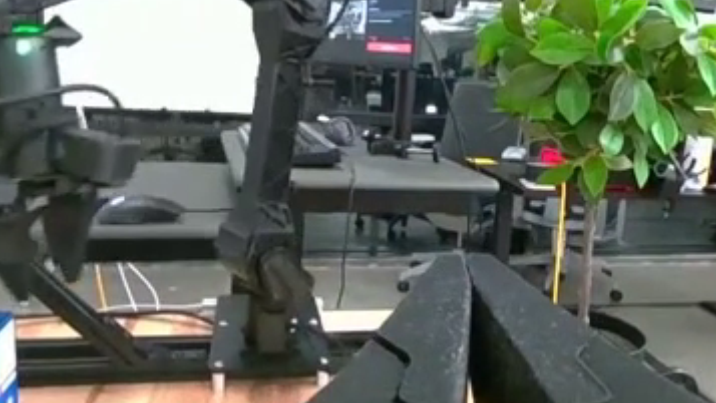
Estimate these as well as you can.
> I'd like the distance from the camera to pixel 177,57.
Roughly 338.4 cm.
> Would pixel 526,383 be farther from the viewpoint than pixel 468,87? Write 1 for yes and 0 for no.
0
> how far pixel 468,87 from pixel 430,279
Roughly 343.8 cm.
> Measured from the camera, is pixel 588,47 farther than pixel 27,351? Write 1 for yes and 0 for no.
0
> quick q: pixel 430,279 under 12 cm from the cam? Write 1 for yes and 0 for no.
1
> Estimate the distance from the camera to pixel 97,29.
Roughly 330.0 cm.
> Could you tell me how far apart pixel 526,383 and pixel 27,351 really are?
Roughly 76.1 cm.
